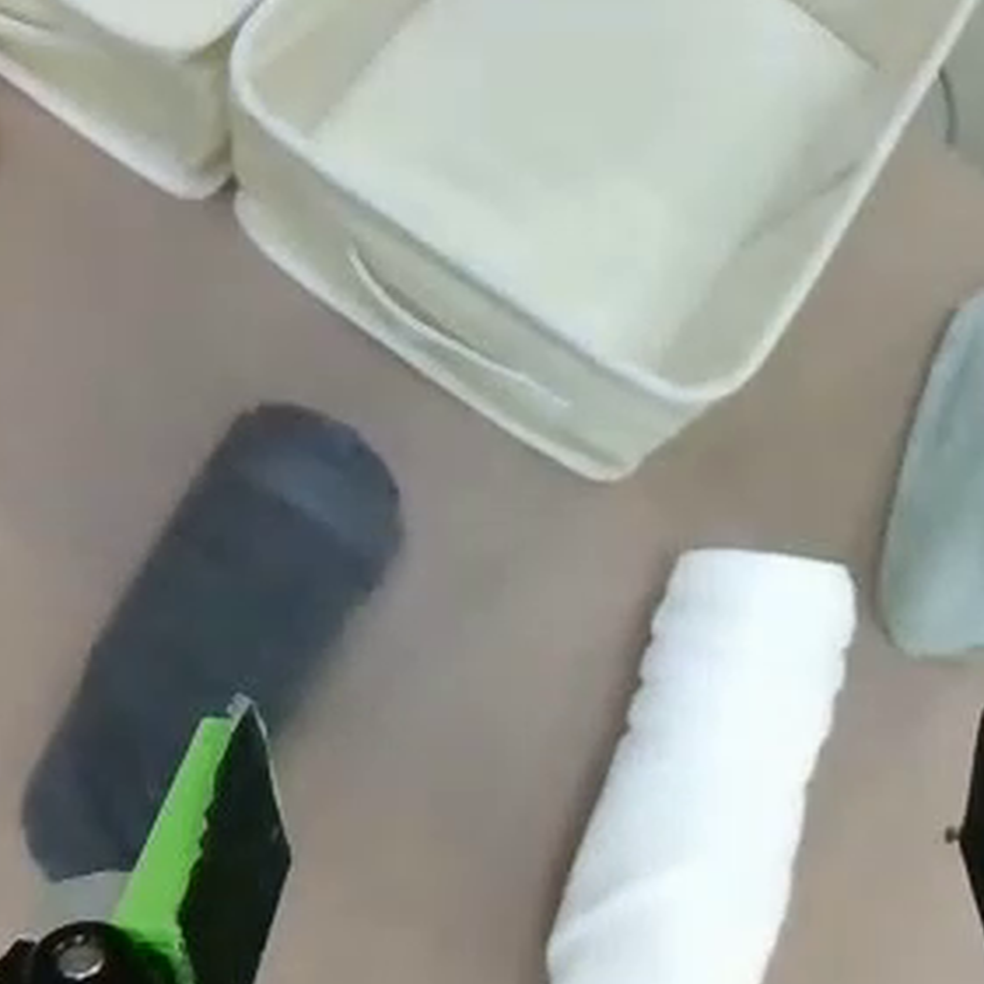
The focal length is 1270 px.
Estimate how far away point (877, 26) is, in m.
0.616
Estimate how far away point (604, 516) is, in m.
0.565
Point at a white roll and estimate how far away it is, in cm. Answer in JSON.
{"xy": [677, 894], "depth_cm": 46.2}
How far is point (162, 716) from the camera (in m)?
0.438
